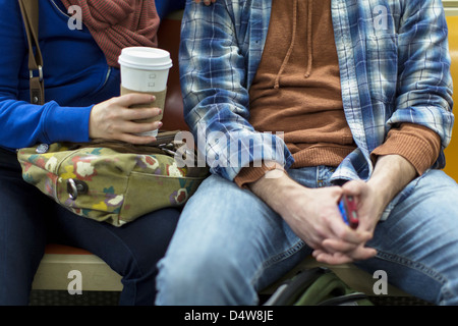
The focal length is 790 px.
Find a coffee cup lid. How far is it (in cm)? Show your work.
Position in the image: (145, 58)
Opposite edges: (119, 56), (171, 60)
Apparent size = sqrt((171 - 119)^2 + (60 - 56)^2) = 52 px
Actual size: about 9.0 cm
Depth = focal length * actual size / apparent size = 790 * 9.0 / 52 = 136.7 cm
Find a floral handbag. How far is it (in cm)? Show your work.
Position in the image: (111, 177)
Opposite edges: (23, 171), (198, 183)
Apparent size = sqrt((198 - 23)^2 + (183 - 171)^2) = 175 px
Actual size: about 31.9 cm
Depth = focal length * actual size / apparent size = 790 * 31.9 / 175 = 144.0 cm
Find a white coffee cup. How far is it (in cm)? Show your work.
Position in the image: (146, 74)
Opposite edges: (138, 47), (157, 133)
Apparent size = sqrt((157 - 138)^2 + (133 - 47)^2) = 88 px
Actual size: about 15.5 cm
Depth = focal length * actual size / apparent size = 790 * 15.5 / 88 = 139.1 cm
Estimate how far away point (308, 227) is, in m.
1.375
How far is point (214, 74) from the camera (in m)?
1.597
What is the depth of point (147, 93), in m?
1.409
